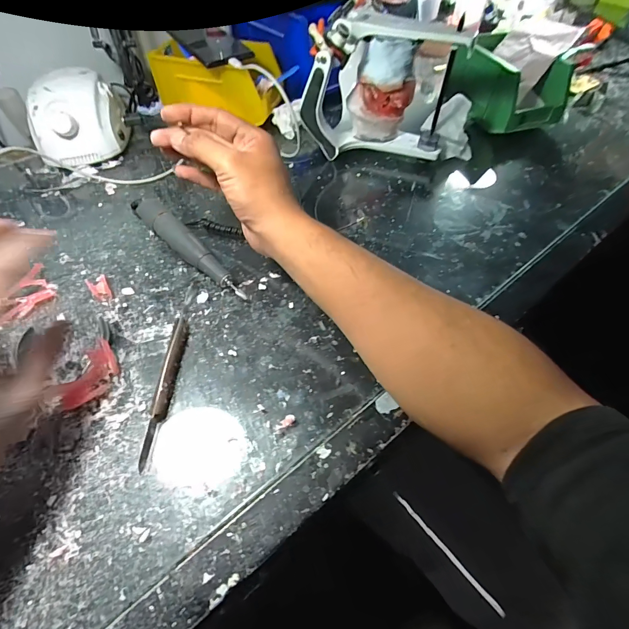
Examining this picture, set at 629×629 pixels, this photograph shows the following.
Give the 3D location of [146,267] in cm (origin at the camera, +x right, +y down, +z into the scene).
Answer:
(-17.9, -5.0, 37.6)

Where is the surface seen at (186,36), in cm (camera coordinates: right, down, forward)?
(-21.2, -46.2, 58.7)

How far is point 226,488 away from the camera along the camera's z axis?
0.823ft

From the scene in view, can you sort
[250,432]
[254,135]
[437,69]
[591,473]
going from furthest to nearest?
[437,69] → [254,135] → [250,432] → [591,473]

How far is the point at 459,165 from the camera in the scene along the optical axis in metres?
0.518

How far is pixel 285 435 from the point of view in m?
0.272

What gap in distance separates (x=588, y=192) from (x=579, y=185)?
1.7 cm

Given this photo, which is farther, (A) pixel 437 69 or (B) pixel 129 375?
(A) pixel 437 69

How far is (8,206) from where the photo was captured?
436 millimetres

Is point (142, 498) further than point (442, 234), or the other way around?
point (442, 234)

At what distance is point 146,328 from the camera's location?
12.89 inches

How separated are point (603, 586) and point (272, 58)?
0.670 m

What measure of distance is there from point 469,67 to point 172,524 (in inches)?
28.60

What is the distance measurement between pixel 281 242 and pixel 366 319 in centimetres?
9.4

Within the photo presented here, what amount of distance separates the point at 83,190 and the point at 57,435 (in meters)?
0.329

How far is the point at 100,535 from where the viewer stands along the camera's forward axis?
0.757ft

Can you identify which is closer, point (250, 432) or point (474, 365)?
point (474, 365)

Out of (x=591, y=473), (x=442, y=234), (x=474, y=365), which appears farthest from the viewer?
(x=442, y=234)

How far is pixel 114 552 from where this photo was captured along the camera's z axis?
226mm

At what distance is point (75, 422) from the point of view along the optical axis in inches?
10.76

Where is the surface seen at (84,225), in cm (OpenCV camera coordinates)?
(-27.0, -10.5, 41.7)

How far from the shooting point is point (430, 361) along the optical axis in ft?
0.792

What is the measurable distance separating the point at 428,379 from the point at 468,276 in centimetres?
17.6
